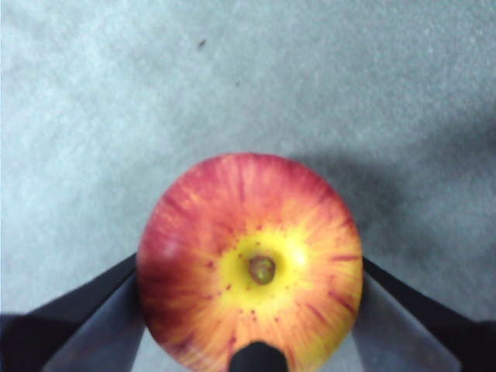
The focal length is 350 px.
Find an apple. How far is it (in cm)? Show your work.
Location: (250, 248)
Edges: (137, 261), (361, 261)
Apparent span = 361 − 137 = 224 px
Real span ≈ 5.9 cm
Depth = focal length × real span / apparent span = 350 × 5.9 / 224 = 9.2 cm
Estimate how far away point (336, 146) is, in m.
0.147
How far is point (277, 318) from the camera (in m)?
0.084
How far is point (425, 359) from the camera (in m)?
0.069
